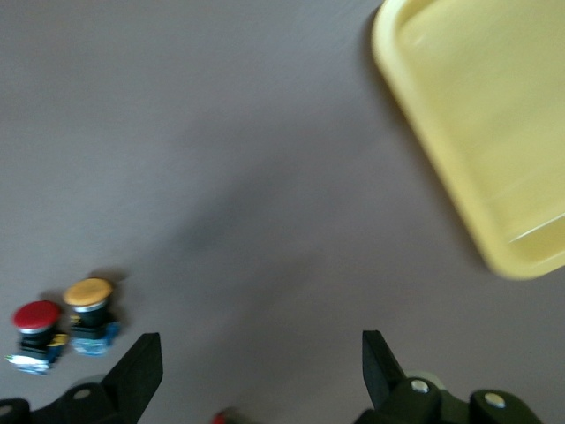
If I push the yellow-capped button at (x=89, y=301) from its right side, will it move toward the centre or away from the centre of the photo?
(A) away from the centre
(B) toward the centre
(A)
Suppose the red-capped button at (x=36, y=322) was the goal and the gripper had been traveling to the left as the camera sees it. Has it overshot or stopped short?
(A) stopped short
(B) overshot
(A)
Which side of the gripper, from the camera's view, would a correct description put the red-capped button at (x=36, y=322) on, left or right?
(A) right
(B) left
(B)
